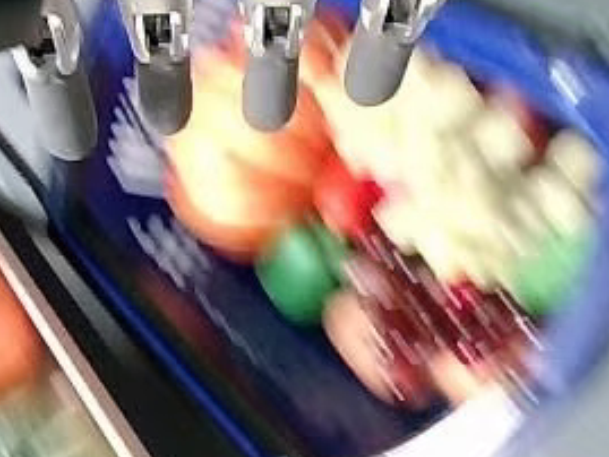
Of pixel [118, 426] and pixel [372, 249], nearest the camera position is pixel [118, 426].
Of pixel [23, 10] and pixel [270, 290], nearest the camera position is pixel [23, 10].
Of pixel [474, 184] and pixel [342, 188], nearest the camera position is pixel [474, 184].
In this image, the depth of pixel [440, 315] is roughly 537 millimeters.
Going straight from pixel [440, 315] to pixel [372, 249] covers 74 millimeters.
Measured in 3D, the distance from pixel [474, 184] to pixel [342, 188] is 137 millimeters.
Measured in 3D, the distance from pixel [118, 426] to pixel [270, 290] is 219 millimeters.
